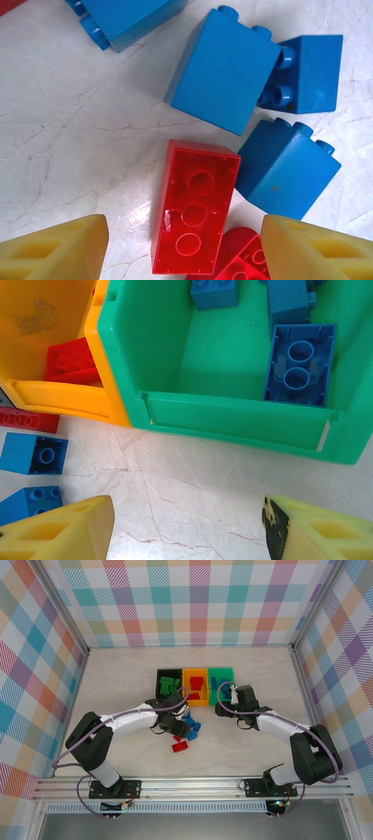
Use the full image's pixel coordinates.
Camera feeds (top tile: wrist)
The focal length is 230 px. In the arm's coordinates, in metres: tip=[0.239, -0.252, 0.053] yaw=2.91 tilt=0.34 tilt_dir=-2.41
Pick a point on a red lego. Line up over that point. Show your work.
Red lego: pixel (195, 207)
Going straight down, the gripper lands at: (178, 209)
Offset right in the picture: about 0.009 m
Offset up in the picture: about 0.000 m
Picture right, in the arm's axes = (cos(yaw), sin(yaw)) = (cos(2.91), sin(2.91)) = (-0.973, 0.230)
Picture up, in the arm's axes = (-sin(yaw), cos(yaw)) = (-0.230, -0.973)
Move = offset right * picture right + offset up * picture up = 0.009 * (-0.973, 0.230) + 0.000 * (-0.230, -0.973) = (-0.009, 0.002) m
Target = tip + move = (0.239, -0.252) + (-0.009, 0.002) = (0.230, -0.250) m
Distance to move = sqrt((-0.009)^2 + 0.002^2) = 0.009 m
Already lined up (within 0.02 m)? 0.009 < 0.02, so yes
